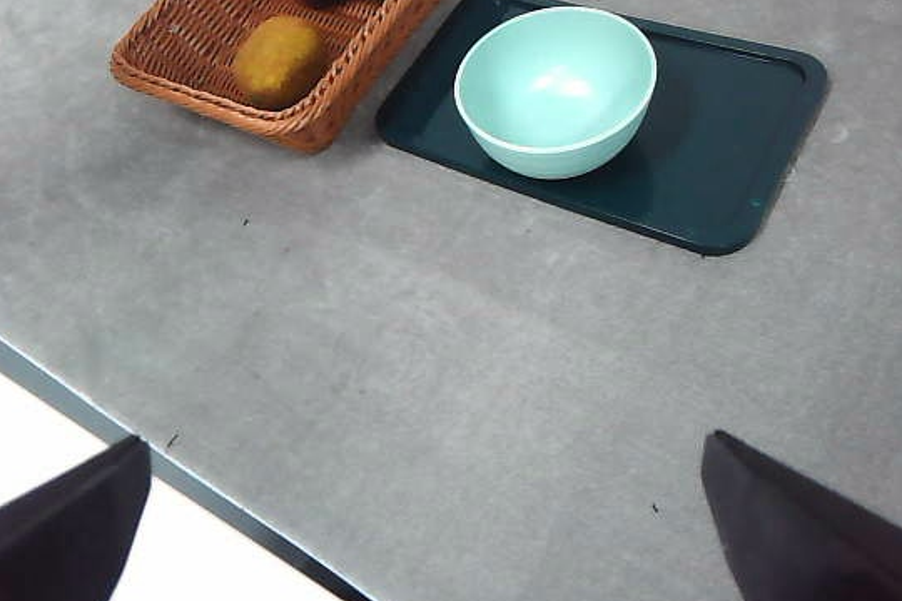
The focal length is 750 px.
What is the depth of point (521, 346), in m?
0.429
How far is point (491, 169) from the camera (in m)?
0.497
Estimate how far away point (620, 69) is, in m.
0.476
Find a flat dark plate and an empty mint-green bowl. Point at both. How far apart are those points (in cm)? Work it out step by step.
Flat dark plate: at (730, 129), depth: about 47.2 cm
Empty mint-green bowl: at (555, 85), depth: about 50.6 cm
Difference in the image plane: about 10.9 cm
Depth difference = 50.6 - 47.2 = 3.4 cm
Straight-line distance = sqrt(difference in the image plane^2 + depth difference^2) = sqrt(10.9^2 + 3.4^2) = 11.4 cm
